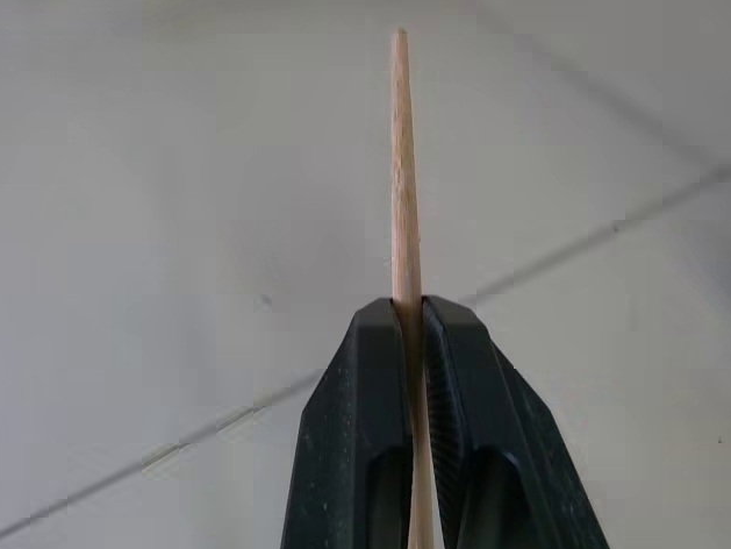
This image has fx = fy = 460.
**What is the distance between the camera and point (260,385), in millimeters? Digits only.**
142

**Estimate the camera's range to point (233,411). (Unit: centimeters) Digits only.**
13.9

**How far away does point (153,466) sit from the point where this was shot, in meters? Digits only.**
0.131

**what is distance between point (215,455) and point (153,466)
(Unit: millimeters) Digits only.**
18

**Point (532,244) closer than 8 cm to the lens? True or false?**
false

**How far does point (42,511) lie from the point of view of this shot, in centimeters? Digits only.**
12.5

